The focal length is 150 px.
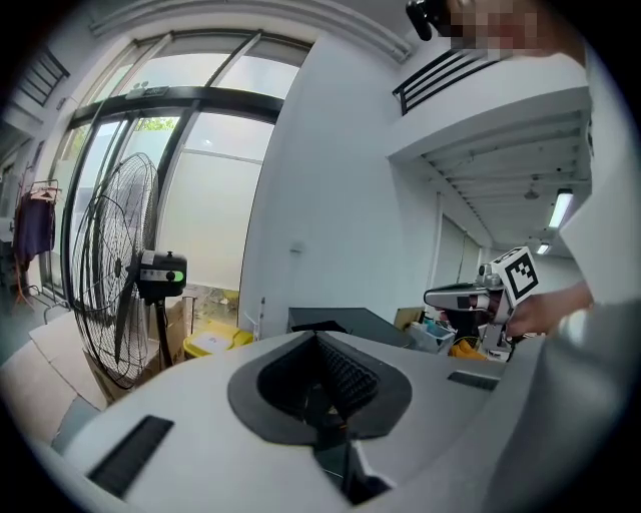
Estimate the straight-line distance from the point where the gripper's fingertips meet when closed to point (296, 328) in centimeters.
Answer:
63.1

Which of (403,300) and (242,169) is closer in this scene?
(242,169)

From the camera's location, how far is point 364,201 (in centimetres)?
132.2

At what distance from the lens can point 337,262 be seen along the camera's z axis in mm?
1279

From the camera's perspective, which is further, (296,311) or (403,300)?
(403,300)

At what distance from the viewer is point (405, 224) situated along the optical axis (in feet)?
5.124

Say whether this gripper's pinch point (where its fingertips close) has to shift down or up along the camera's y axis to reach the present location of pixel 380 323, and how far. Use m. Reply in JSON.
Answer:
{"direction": "down", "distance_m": 0.352}

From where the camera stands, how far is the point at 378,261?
145.3cm

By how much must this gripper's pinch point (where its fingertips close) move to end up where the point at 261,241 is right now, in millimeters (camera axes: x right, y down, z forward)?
(-408, -171, 931)

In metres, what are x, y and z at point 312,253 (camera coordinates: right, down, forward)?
(-0.040, -0.035, 1.196)

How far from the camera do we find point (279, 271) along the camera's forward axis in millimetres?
1114

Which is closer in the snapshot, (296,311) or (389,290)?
(296,311)

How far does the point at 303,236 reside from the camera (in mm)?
1156

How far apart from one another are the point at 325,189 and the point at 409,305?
171.8 centimetres

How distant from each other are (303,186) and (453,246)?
2.757 metres

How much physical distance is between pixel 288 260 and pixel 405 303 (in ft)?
5.032

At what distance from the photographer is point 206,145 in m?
1.052

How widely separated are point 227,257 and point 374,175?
1.583 m

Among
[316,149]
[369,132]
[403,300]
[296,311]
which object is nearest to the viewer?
[296,311]

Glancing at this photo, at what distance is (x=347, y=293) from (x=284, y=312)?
0.574 metres

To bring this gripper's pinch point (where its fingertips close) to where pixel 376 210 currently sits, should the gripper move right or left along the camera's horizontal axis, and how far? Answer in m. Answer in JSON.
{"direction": "right", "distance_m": 0.557}

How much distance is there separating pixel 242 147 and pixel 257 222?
889mm

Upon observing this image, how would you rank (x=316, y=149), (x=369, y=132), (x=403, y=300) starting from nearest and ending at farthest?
(x=316, y=149) < (x=369, y=132) < (x=403, y=300)

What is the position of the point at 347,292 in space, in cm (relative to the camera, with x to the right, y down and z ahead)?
(26.5, 30.8, 134.9)

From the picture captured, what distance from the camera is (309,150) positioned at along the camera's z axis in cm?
108.9

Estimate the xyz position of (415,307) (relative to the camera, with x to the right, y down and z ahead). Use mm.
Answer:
(1327, 666, 1811)

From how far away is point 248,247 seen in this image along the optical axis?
3.295 feet
